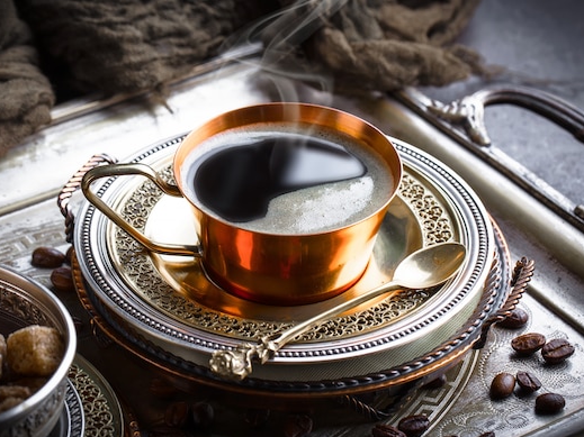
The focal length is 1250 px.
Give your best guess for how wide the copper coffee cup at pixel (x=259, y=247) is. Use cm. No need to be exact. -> about 7 centimeters
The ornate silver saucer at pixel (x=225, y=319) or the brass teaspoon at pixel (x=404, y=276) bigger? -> the ornate silver saucer
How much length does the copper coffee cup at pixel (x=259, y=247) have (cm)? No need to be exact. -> about 11 centimeters
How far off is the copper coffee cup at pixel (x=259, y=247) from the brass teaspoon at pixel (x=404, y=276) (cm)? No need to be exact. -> about 6 centimeters
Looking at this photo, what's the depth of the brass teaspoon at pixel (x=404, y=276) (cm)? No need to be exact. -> about 47 centimeters
